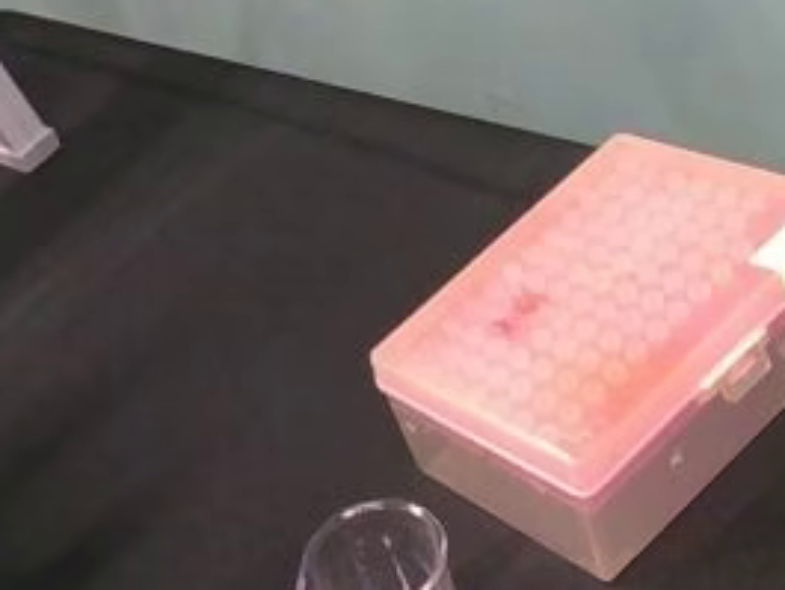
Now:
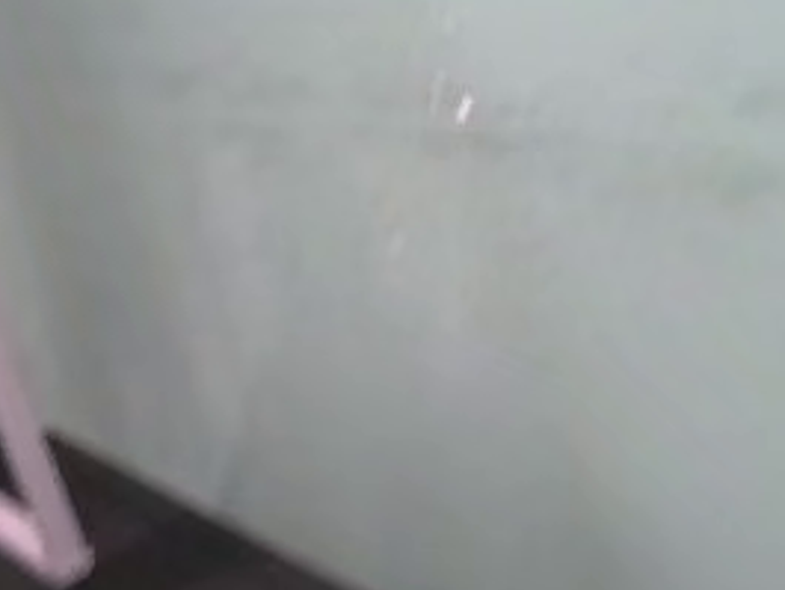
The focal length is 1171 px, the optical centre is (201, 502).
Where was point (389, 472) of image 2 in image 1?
out of view
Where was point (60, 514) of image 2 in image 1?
[8, 93]
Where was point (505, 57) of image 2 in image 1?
out of view
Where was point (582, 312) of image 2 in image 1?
out of view
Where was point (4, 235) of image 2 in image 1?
out of view
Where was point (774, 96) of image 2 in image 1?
out of view
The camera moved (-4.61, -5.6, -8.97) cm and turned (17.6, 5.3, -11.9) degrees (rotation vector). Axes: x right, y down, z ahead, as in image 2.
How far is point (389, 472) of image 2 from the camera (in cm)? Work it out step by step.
Match in image 1: out of view, so can't triangulate
Estimated depth ≈ 106.8 cm
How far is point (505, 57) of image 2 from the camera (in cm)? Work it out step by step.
Match in image 1: out of view, so can't triangulate
Estimated depth ≈ 76.4 cm
